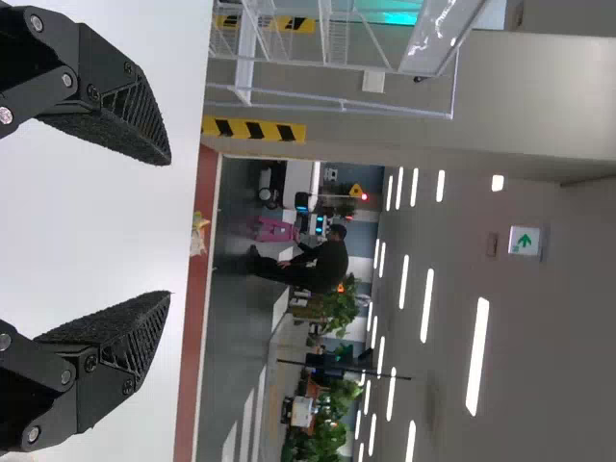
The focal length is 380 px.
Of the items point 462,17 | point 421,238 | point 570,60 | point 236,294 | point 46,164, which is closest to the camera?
point 46,164

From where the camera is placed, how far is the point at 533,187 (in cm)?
327.9

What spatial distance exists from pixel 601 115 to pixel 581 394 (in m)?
1.750

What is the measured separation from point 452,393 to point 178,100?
5444 millimetres

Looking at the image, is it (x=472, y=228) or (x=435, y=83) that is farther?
(x=472, y=228)

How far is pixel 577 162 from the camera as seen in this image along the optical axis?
2.110 m

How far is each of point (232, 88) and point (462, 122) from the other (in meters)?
1.271

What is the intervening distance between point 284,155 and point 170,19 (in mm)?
2384

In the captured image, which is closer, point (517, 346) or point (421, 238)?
point (517, 346)

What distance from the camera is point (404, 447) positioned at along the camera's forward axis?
727.2cm

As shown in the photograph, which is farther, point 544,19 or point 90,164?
point 544,19

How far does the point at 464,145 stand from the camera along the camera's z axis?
211.8 cm

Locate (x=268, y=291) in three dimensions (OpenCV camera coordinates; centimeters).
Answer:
(-63.6, 103.5, 613.5)

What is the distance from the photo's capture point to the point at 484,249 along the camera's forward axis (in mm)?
4276

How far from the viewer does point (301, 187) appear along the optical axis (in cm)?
464.2

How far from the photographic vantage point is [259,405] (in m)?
6.227

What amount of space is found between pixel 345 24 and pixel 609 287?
7.300ft

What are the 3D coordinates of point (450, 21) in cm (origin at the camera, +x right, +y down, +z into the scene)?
(49.9, -71.5, 130.1)

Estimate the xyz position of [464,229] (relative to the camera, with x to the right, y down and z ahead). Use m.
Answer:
(2.114, 0.030, 5.077)

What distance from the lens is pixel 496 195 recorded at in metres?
4.104

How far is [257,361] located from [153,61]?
5885 mm

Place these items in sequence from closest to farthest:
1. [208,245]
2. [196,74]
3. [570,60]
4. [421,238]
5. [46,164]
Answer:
[46,164], [196,74], [570,60], [208,245], [421,238]

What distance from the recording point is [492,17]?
2175mm
